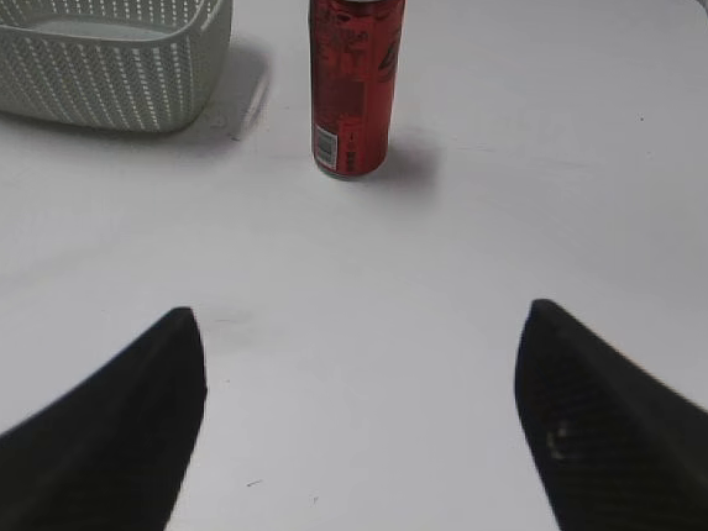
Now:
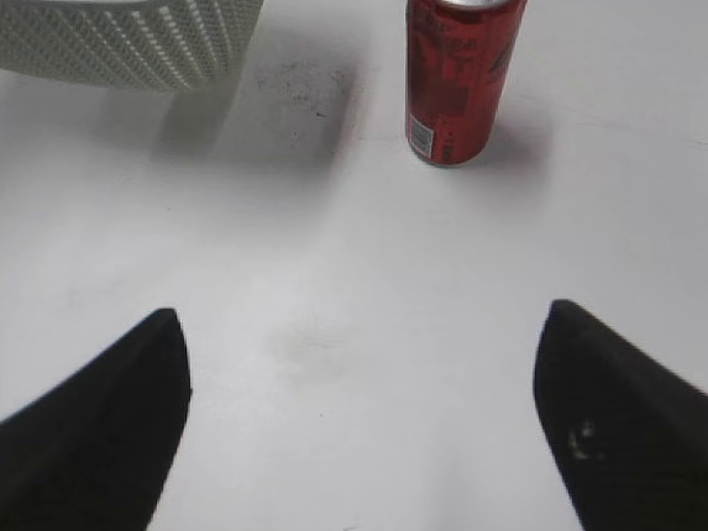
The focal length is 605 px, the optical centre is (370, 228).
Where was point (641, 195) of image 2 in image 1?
[518, 201]
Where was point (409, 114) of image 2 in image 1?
[315, 127]
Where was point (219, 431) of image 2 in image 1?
hidden
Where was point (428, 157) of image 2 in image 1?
[333, 169]
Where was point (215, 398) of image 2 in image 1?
hidden
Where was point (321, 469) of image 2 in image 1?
[219, 436]
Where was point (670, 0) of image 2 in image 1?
[531, 69]
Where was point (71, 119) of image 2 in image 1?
out of view
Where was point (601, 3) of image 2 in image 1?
[476, 69]
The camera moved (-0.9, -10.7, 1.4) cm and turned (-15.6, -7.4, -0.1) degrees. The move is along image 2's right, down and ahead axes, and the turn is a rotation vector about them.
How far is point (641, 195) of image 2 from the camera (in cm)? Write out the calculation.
Match in image 1: (518, 201)
Lens distortion: small
Corrected for the turn = (518, 201) rotated by (15.6, 7.4, 0.1) degrees = (615, 25)
Disparity in y = 25 − 195 = -170 px
Pixels from centre = 25 − 228 = -203 px
Depth = (focal length × move down − pixels from centre × move ahead) / disparity = (605 × (-10.7) − (-203) × 1.4) / (-170) = (-6473.5 − (-284.2)) / (-170) = -6189.3 / (-170) = 36.4 cm
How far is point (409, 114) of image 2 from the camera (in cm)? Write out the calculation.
Match in image 1: (315, 127)
Lens distortion: small
Corrected for the turn = (315, 127) rotated by (15.6, 7.4, 0.1) degrees = (393, -55)
Disparity in y = -55 − 114 = -169 px
Pixels from centre = -55 − 228 = -283 px
Depth = (focal length × move down − pixels from centre × move ahead) / disparity = (605 × (-10.7) − (-283) × 1.4) / (-169) = (-6473.5 − (-396.2)) / (-169) = -6077.3 / (-169) = 36.0 cm
